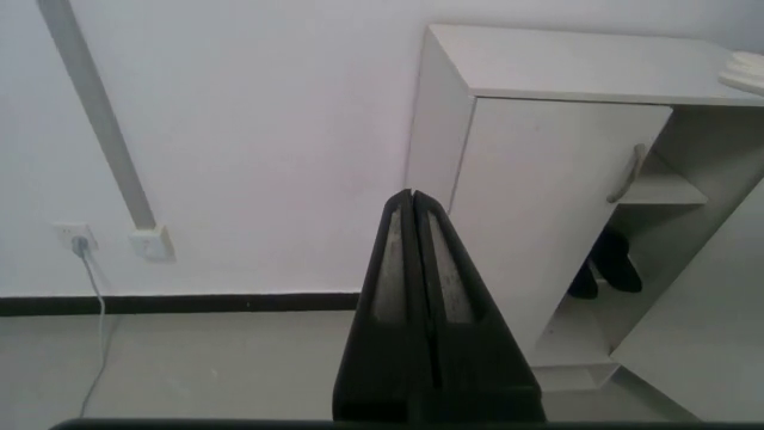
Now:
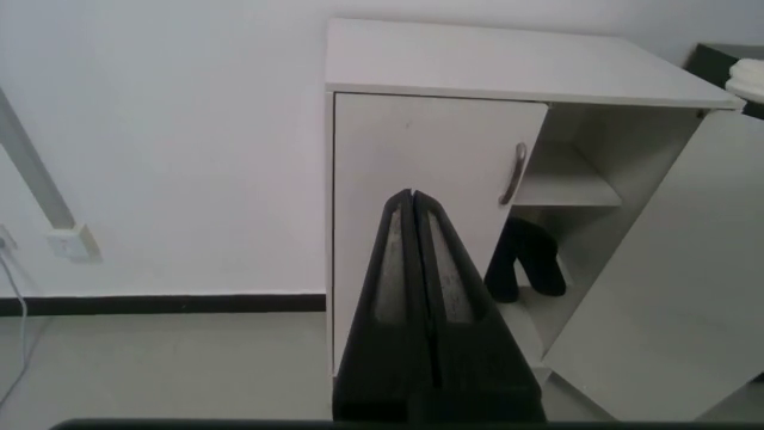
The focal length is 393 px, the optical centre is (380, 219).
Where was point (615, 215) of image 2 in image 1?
[698, 213]
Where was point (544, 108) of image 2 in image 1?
[668, 110]
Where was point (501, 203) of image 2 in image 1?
[610, 201]
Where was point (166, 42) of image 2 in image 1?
[267, 48]
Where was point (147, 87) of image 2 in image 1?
[243, 92]
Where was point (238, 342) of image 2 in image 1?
[304, 339]
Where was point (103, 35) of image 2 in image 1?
[208, 42]
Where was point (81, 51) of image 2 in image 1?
[186, 59]
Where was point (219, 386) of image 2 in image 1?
[290, 382]
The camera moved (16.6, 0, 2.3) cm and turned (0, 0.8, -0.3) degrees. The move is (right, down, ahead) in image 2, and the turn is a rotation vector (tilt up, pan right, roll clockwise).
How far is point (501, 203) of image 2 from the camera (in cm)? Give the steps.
Same point in image 1: (610, 201)
Lens distortion: small
With the camera's turn undone = (610, 201) rotated by (0, -0.8, 0.3) degrees = (603, 202)
Shift in x = 603 - 501 = 102 px
Pixels from centre = 603 - 380 = 223 px
Depth = (focal length * move right - pixels from centre * move ahead) / shift = (393 * 16.6 - 223 * 2.3) / 102 = (6523.8 - 512.9) / 102 = 6010.9 / 102 = 58.9 cm
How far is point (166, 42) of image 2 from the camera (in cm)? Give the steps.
Same point in image 1: (267, 48)
Lens distortion: small
With the camera's turn undone = (267, 48) rotated by (0, -0.8, 0.3) degrees = (262, 47)
Shift in x = 262 - 166 = 96 px
Pixels from centre = 262 - 380 = -118 px
Depth = (focal length * move right - pixels from centre * move ahead) / shift = (393 * 16.6 - (-118) * 2.3) / 96 = (6523.8 - (-271.4)) / 96 = 6795.2 / 96 = 70.8 cm
